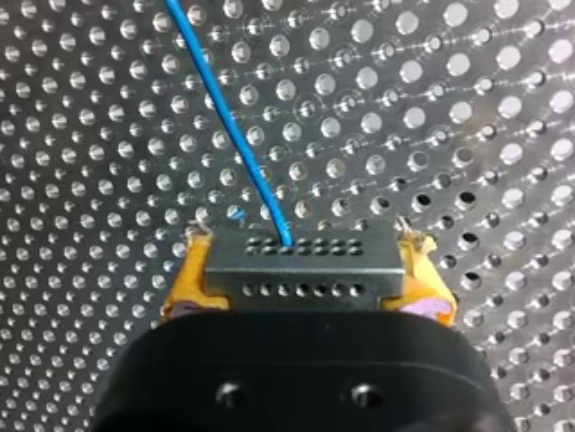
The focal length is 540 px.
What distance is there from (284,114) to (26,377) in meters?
0.287

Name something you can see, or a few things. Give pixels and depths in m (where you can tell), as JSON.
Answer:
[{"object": "blue cable", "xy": [229, 121]}, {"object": "dark grey connector", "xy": [304, 265], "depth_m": 0.113}]

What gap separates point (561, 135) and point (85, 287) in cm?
28.6

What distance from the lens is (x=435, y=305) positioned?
11.5 cm

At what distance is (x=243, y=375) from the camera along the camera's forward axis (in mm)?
77

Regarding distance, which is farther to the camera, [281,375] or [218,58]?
[218,58]

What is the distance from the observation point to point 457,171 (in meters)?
0.246

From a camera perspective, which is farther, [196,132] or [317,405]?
[196,132]

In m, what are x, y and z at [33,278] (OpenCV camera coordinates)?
(-0.169, 0.041, 0.365)

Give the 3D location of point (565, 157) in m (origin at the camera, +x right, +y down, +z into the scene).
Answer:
(0.119, -0.025, 0.229)

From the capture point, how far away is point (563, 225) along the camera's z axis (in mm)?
237

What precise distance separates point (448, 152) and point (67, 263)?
24.6 cm

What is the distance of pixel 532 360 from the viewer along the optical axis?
26.1 cm

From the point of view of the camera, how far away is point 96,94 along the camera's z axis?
1.000 feet

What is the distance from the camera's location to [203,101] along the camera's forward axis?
280mm

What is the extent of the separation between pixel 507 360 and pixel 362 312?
0.210 meters

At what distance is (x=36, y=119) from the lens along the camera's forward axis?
32.1 centimetres

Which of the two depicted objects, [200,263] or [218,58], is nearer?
[200,263]
